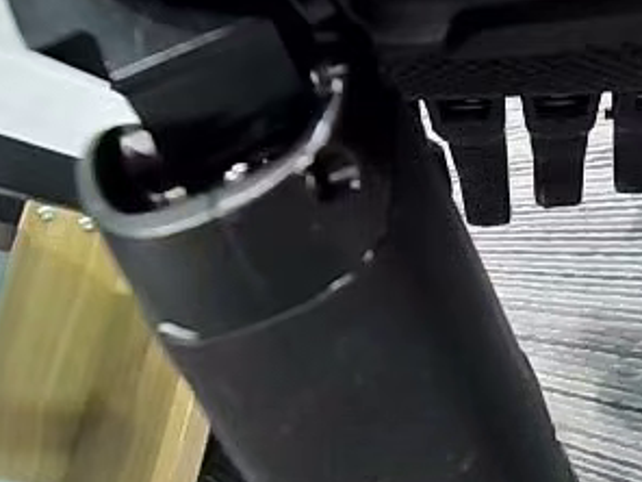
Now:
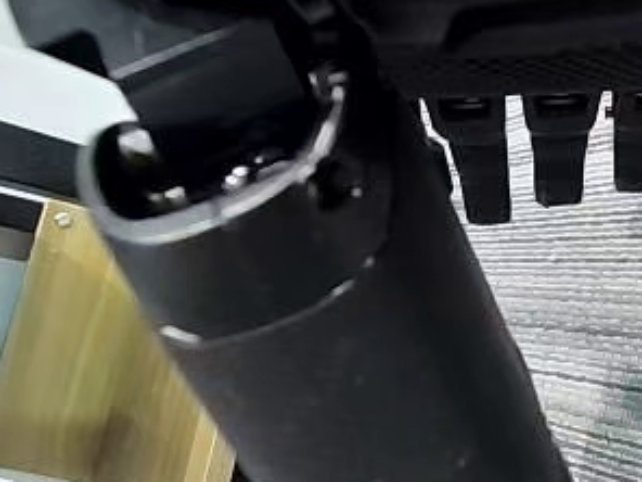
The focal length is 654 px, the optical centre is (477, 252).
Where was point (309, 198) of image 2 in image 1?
on the gripper
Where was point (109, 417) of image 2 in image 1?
[86, 403]
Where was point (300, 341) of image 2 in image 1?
on the gripper
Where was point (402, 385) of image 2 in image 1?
on the gripper
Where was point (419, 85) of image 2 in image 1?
on the gripper
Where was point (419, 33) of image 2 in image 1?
on the gripper
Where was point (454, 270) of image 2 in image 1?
on the gripper
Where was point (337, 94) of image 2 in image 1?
on the gripper
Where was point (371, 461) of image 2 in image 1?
on the gripper
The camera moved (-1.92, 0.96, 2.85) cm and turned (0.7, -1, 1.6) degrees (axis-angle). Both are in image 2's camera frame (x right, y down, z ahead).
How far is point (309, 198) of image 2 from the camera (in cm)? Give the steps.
Same point in image 1: it moves with the camera, so can't triangulate
Depth ≈ 5.7 cm
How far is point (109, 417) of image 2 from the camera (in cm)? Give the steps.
Same point in image 1: (86, 403)
Lens distortion: small
With the camera's turn undone = (86, 403) rotated by (-0.7, 1, -1.6) degrees = (105, 420)
Parallax in x = 105 − 109 = -4 px, too small to triangulate
Depth ≈ 52.5 cm
